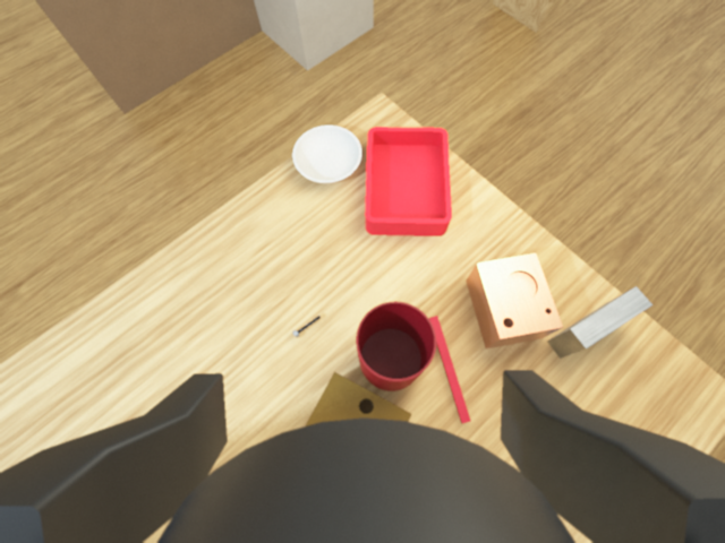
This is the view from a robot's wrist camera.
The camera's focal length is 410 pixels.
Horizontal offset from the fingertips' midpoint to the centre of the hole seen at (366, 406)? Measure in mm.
17 mm.

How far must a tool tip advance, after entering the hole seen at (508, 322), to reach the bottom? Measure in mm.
18 mm.

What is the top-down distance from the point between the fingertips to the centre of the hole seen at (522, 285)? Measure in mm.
236 mm.

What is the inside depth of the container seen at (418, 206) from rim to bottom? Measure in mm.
31 mm.

